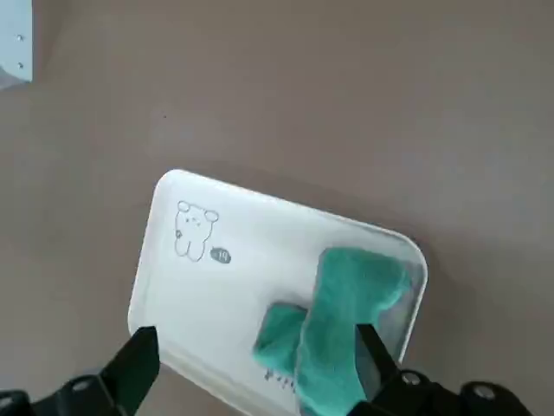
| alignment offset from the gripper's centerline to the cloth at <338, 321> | right by 5.9 centimeters, then down by 5.5 centimeters |
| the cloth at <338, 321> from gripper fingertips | 14.7 centimeters |
